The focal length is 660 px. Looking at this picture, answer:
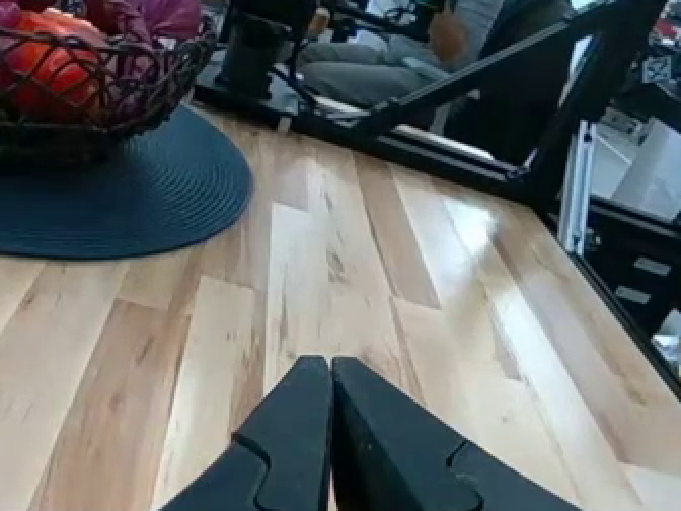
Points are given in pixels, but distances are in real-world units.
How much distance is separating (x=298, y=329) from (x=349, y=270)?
0.336 feet

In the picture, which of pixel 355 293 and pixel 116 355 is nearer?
pixel 116 355

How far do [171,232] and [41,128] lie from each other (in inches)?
4.12

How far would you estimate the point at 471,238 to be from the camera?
640mm

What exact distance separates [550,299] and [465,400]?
0.218 metres

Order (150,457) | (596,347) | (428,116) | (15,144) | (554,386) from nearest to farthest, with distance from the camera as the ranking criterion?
(150,457), (15,144), (554,386), (596,347), (428,116)

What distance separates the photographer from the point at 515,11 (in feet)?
6.909

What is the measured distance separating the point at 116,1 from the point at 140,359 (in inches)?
11.40

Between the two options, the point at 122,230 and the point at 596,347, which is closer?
the point at 122,230

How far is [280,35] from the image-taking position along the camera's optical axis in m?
0.696

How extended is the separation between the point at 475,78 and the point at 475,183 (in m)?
0.121

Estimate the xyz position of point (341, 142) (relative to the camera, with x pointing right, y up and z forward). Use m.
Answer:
(-0.001, 0.126, 0.746)

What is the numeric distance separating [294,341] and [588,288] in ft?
1.199

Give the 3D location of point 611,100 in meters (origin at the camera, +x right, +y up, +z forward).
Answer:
(0.292, 0.168, 0.745)

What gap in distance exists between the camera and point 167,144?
1.841ft

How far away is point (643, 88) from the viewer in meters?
0.789

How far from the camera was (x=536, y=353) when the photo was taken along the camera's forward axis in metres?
0.485

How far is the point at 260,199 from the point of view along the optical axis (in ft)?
1.759

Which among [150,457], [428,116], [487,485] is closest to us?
[487,485]

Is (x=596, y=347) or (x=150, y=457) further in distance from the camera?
(x=596, y=347)

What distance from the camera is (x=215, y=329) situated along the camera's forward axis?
0.363 m

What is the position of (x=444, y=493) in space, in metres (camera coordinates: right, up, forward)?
(0.010, -0.023, 0.063)

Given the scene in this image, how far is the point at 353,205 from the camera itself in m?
0.603
